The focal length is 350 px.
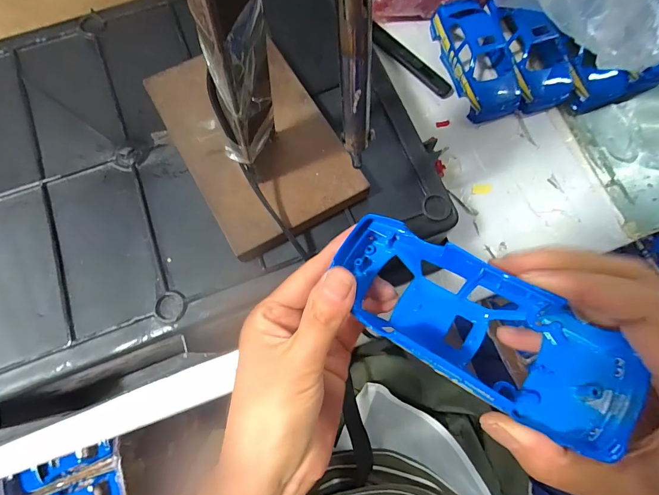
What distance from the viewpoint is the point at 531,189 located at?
354mm

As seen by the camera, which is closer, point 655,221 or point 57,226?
point 57,226

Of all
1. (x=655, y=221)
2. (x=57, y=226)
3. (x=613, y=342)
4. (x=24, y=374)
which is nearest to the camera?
(x=613, y=342)

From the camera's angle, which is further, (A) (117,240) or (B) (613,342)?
(A) (117,240)

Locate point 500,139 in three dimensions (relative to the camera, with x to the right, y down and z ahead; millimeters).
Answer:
(176, -111, 368)

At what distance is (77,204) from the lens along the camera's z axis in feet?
0.81

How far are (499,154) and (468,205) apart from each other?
0.216 ft

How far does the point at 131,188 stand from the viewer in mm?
252

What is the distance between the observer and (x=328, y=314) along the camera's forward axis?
16.0 cm

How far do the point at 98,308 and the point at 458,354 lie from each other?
0.22 meters

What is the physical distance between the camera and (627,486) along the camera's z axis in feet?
0.45

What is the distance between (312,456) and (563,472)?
0.11 meters

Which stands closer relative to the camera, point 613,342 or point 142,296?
point 613,342

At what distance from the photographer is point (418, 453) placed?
1.285ft

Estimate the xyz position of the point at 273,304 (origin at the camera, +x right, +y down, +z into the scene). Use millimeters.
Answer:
(-31, 31, 193)

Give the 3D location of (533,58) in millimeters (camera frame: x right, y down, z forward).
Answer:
(221, -204, 388)

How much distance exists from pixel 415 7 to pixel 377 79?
6.54 inches

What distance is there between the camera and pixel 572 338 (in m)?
0.16

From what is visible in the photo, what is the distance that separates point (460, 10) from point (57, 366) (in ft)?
1.55

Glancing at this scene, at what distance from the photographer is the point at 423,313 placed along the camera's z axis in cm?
19.5

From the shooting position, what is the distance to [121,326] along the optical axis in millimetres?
224

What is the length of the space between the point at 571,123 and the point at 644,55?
97 millimetres

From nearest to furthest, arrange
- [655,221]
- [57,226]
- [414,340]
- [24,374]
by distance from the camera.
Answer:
[414,340], [24,374], [57,226], [655,221]
